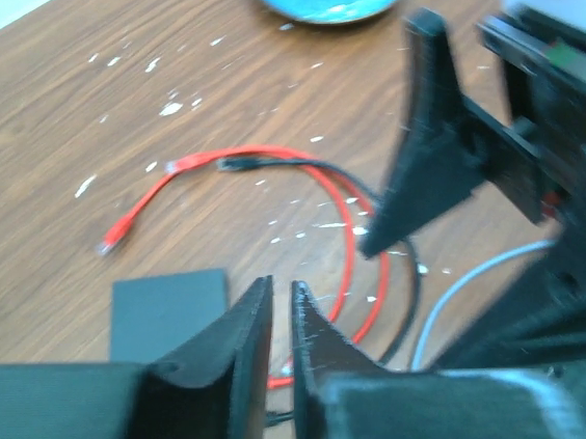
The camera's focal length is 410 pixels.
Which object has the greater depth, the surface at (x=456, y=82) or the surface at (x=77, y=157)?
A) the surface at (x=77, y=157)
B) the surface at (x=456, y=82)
A) the surface at (x=77, y=157)
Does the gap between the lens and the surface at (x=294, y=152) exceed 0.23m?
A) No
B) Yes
B) Yes
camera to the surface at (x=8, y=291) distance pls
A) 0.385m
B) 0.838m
A) 0.385m
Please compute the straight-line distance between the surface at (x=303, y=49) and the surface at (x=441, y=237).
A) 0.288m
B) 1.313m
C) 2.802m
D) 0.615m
A) 0.288m
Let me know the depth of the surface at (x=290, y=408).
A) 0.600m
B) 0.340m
B) 0.340m
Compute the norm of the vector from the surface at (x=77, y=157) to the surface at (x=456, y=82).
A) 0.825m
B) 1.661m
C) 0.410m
C) 0.410m
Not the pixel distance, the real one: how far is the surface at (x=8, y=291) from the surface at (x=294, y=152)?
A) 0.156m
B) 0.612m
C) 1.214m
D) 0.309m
D) 0.309m
